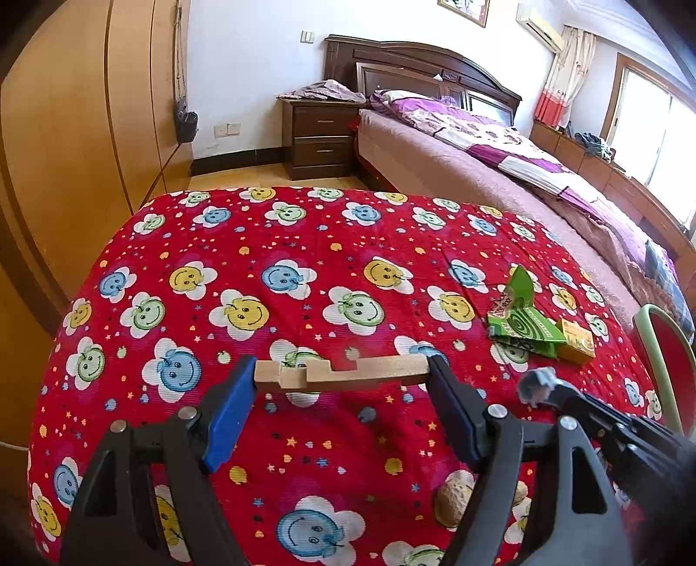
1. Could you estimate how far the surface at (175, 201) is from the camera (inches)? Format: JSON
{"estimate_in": 10}
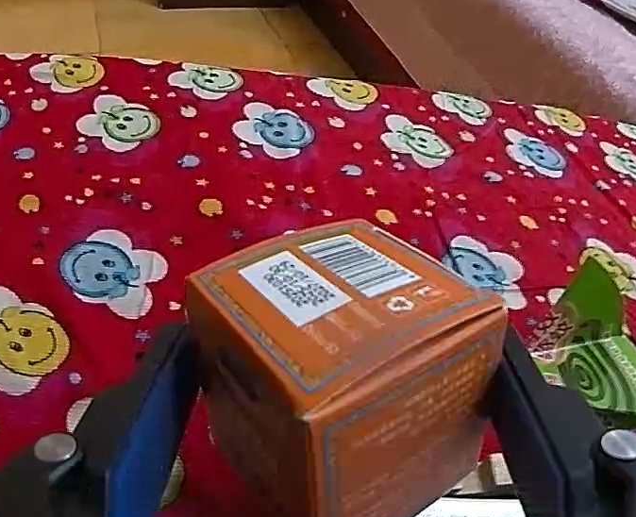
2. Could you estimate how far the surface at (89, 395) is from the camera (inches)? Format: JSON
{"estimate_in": 6}
